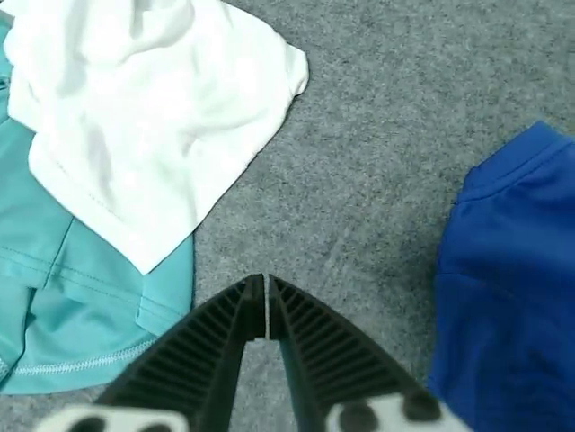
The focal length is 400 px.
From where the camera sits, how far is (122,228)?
10.61 inches

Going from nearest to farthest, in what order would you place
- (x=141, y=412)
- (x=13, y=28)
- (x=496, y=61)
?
(x=141, y=412)
(x=13, y=28)
(x=496, y=61)

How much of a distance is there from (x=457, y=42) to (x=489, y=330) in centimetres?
20.5

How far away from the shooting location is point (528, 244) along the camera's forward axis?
24.6 cm

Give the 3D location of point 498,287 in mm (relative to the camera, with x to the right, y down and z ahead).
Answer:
(132, 44, 253)

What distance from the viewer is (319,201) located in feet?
0.928

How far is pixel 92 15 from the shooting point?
269 mm

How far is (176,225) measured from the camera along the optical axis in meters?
0.277

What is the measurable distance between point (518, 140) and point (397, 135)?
3.00 inches

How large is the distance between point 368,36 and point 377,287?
0.611 ft

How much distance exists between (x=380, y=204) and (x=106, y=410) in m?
0.232

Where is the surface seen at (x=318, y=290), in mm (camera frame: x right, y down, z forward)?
(22, 49, 271)

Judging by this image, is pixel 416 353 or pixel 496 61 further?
pixel 496 61

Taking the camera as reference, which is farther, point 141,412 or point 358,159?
point 358,159

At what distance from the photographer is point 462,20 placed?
30.4 cm

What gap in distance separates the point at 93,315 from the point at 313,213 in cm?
16.2

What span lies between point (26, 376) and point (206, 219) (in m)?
0.156

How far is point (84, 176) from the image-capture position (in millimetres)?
259

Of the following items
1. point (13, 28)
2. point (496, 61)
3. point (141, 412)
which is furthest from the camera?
point (496, 61)

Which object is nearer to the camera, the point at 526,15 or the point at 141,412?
the point at 141,412

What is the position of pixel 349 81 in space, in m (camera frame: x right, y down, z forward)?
(0.047, -0.100, 0.300)

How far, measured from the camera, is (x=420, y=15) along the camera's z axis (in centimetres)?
30.7

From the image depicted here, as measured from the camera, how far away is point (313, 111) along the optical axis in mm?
296
